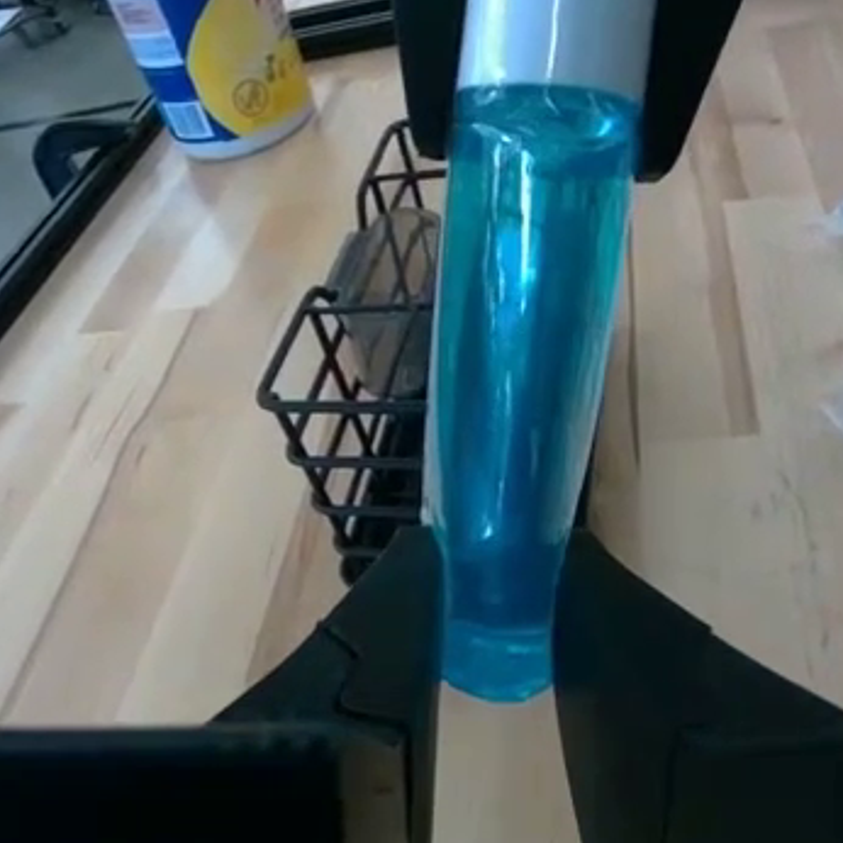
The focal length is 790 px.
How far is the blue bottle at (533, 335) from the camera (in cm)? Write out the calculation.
True span: about 2.2 cm
Opposite edges: (437, 324), (606, 345)
Span in the image = sqrt((606 - 437)^2 + (345 - 324)^2) = 170 px
Depth = focal length * true span / span in the image = 790 * 2.2 / 170 = 10.2 cm
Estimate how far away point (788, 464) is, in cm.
26.5
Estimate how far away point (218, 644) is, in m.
0.267
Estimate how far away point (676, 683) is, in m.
0.065
